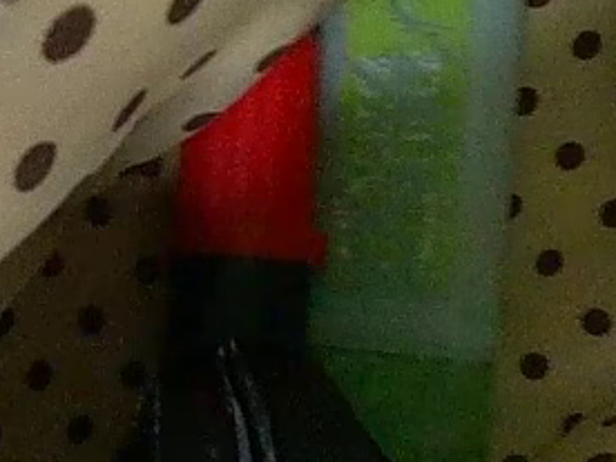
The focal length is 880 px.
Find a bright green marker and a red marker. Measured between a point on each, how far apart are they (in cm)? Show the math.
Bright green marker: pixel (418, 123), depth ≈ 9.4 cm
Red marker: pixel (253, 179), depth ≈ 8.7 cm
Gap in the image plane ≈ 1.9 cm
Depth gap = 9.4 - 8.7 = 0.7 cm
Total distance = sqrt(gap in the image plane^2 + depth gap^2) = sqrt(1.9^2 + 0.7^2) = 2.0 cm
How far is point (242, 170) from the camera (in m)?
0.09
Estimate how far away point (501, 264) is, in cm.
9.6
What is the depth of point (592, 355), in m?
0.10
